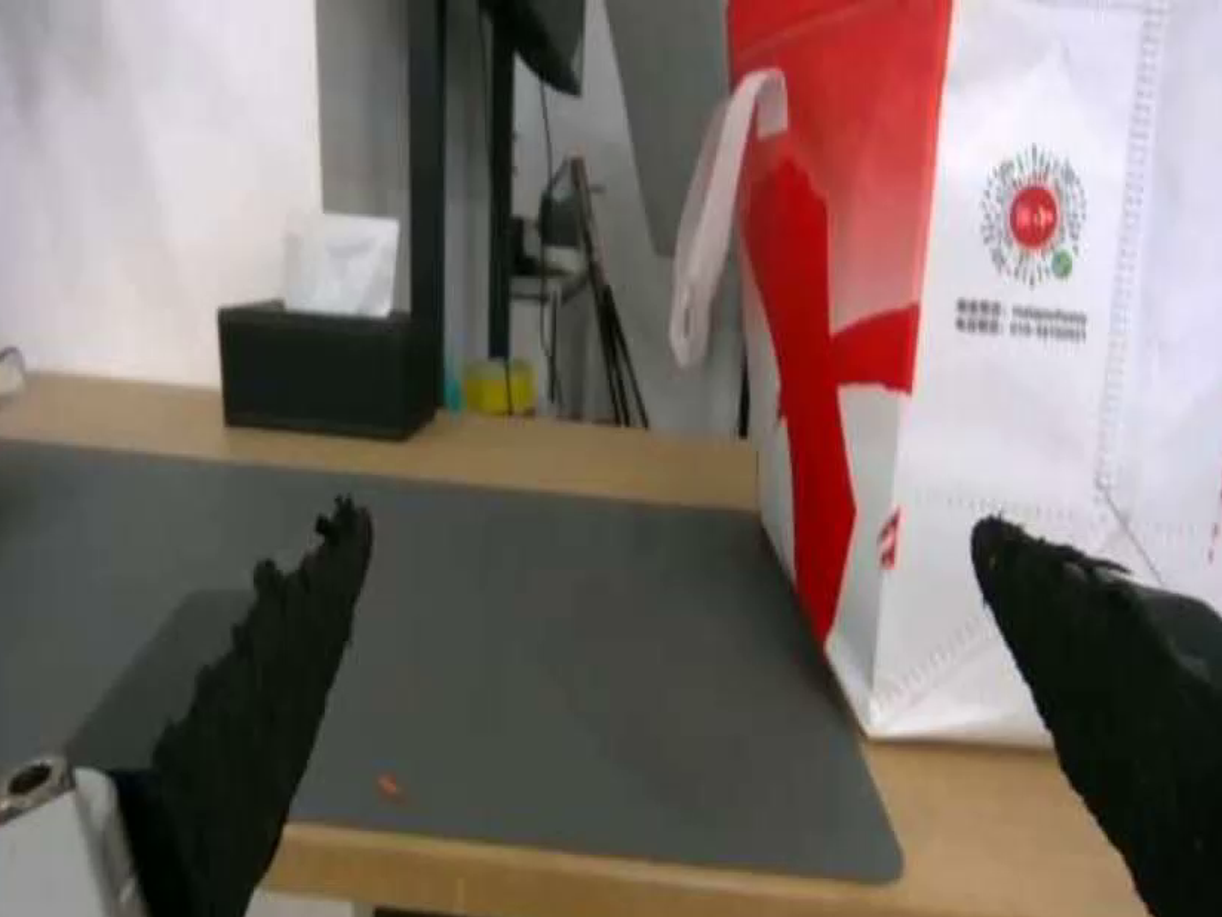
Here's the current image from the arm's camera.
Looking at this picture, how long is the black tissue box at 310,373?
around 22 cm
